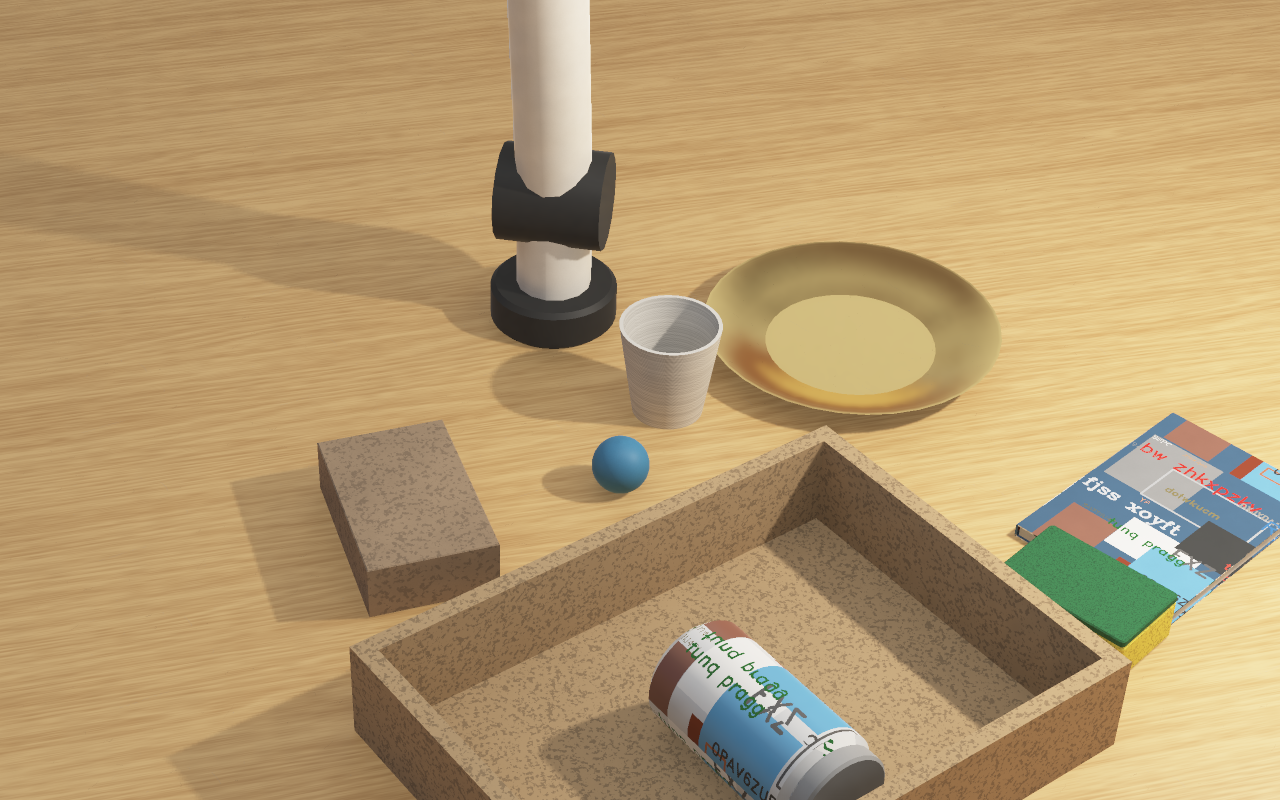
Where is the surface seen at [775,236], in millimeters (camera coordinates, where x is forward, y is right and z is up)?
(2003, 117, 141)

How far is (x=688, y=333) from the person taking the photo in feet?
5.89

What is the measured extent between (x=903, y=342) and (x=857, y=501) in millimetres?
264

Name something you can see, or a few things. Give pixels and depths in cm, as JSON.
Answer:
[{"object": "sponge", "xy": [1098, 591], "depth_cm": 159.2}, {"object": "plate", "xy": [854, 328], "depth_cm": 189.0}]

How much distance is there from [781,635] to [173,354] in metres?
0.56

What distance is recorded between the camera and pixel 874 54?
2266 mm

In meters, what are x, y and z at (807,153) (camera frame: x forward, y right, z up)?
(2.114, 0.153, 0.225)

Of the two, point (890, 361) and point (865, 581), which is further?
point (890, 361)

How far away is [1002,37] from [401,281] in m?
0.72

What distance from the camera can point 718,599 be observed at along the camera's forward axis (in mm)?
1626

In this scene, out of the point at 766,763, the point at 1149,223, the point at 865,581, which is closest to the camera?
the point at 766,763

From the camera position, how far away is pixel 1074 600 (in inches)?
62.35

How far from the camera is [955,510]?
1716 millimetres

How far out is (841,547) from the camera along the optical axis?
65.93 inches

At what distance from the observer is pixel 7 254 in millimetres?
1945

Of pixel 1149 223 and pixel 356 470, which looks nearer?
pixel 356 470

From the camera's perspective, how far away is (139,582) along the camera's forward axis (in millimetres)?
1626

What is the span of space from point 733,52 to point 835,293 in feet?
1.38
